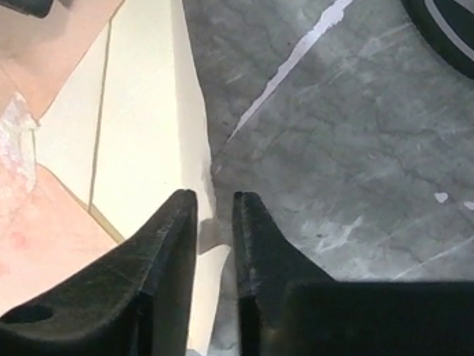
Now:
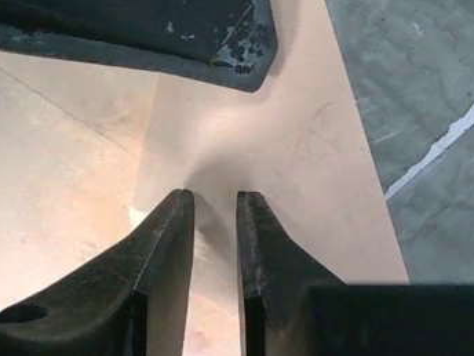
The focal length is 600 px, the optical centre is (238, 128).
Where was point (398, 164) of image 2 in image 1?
[246, 99]
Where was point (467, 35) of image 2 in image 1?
[282, 1]
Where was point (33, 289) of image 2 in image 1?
out of view
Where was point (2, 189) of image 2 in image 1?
out of view
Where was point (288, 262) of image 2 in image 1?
on the gripper
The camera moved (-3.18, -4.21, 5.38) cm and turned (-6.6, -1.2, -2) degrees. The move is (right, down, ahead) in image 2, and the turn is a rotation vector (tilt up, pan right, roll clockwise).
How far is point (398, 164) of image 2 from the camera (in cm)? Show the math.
In image 1: (246, 99)
Lens distortion: small
Without the rotation = (246, 99) rotated by (6.6, 1.2, 2) degrees = (261, 30)
Disparity in x = 261 - 398 = -137 px
Pixels from centre = 261 - 238 = 23 px
Depth = (focal length * move right - pixels from centre * move ahead) / disparity = (600 * (-3.18) - 23 * 5.38) / (-137) = (-1908 - 123.74) / (-137) = -2031.74 / (-137) = 14.8 cm
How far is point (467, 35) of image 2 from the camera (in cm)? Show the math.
In image 1: (282, 1)
Lens distortion: small
Without the rotation = (282, 1) rotated by (6.6, 1.2, 2) degrees = (302, -72)
Disparity in x = 302 - 467 = -165 px
Pixels from centre = 302 - 238 = 64 px
Depth = (focal length * move right - pixels from centre * move ahead) / disparity = (600 * (-3.18) - 64 * 5.38) / (-165) = (-1908 - 344.32) / (-165) = -2252.32 / (-165) = 13.7 cm
